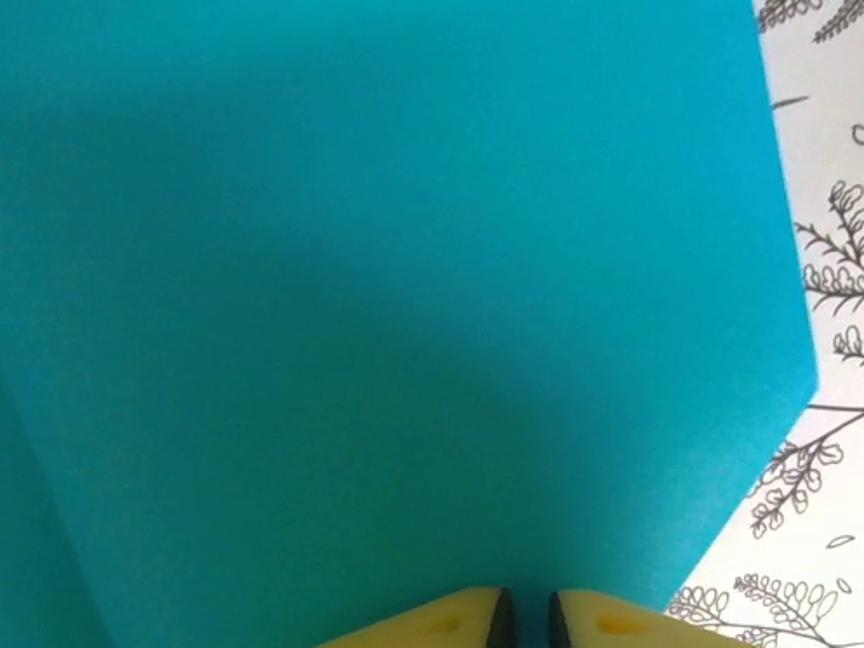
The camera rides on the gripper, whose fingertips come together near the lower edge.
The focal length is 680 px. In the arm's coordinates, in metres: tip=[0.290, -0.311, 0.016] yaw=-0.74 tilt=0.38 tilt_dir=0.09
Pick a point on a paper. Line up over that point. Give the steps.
Paper: pixel (374, 282)
Where the gripper would land: (531, 614)
Error right in the picture ~ -0.019 m
Error up in the picture ~ 0.046 m
Picture right, in the arm's axes = (cos(yaw), sin(yaw)) = (cos(-0.74), sin(-0.74)) = (0.738, -0.674)
Picture up, in the arm's axes = (-sin(yaw), cos(yaw)) = (0.674, 0.738)
Move = error right * picture right + error up * picture up = -0.019 * (0.738, -0.674) + 0.046 * (0.674, 0.738) = (0.017, 0.047) m
New position = tip + move = (0.290, -0.311) + (0.017, 0.047) = (0.307, -0.264) m
Distance to move = sqrt(0.017**2 + 0.047**2) = 0.050 m
Already lined up (within 0.02 m)? 0.050 >= 0.02, so no
